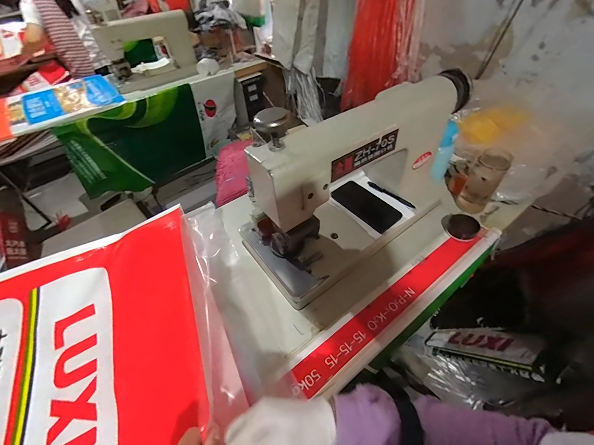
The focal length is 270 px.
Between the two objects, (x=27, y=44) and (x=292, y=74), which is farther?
(x=27, y=44)

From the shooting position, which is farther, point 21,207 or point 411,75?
point 21,207

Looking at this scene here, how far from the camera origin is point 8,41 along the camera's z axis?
5.677 feet

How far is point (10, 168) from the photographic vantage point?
1.73 m

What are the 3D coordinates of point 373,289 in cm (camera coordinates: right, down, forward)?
(16.2, 14.1, 55.8)

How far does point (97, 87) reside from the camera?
134.7 centimetres

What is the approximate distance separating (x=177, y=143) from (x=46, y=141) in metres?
1.03

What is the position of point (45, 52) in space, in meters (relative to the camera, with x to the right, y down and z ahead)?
(-1.653, -1.116, 1.747)

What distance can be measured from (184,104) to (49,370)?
53.51 inches

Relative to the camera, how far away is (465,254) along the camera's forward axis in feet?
1.97

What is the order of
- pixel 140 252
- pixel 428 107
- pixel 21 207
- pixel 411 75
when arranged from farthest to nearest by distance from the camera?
pixel 21 207
pixel 411 75
pixel 428 107
pixel 140 252

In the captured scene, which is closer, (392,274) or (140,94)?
(392,274)

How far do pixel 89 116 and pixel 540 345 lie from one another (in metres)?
1.89

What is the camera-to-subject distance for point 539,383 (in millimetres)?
709

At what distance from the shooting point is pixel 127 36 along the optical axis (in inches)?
49.53

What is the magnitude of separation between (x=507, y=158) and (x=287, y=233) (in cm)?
51.7

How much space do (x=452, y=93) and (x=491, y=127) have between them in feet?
0.80

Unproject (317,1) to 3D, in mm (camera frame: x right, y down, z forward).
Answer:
(95, -1015, 1220)

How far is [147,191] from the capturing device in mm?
1671

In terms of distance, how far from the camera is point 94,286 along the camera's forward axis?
51.3 cm

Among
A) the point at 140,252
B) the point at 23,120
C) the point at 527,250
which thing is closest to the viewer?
the point at 140,252

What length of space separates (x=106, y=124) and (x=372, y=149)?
1389 millimetres

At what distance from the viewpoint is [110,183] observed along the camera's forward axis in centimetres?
151.8
